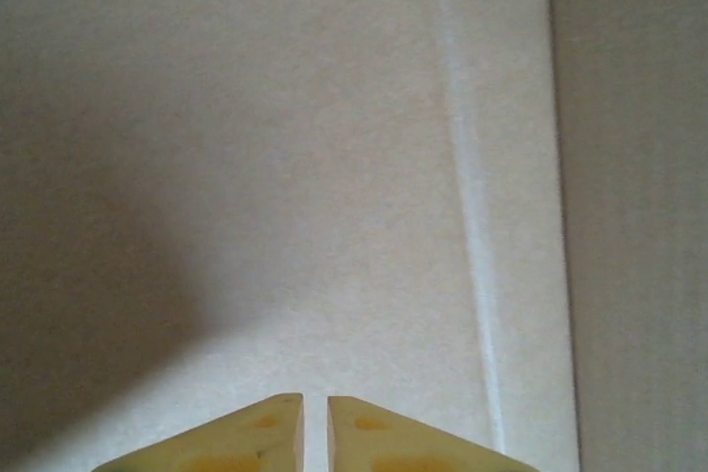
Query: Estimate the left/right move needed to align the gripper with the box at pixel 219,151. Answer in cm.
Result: Left 2.0 cm
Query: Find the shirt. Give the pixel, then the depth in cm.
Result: Not found
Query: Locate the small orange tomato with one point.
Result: Not visible
